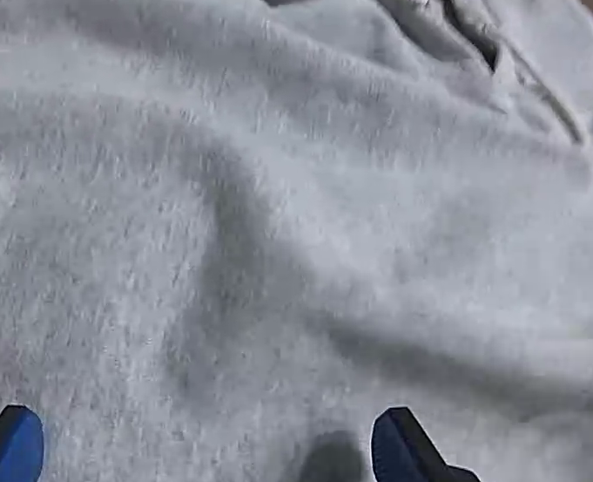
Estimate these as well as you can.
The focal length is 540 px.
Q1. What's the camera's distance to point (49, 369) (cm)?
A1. 11.4

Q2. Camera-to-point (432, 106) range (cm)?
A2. 19.9

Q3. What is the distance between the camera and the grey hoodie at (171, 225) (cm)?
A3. 14.4

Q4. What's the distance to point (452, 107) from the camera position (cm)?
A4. 20.3

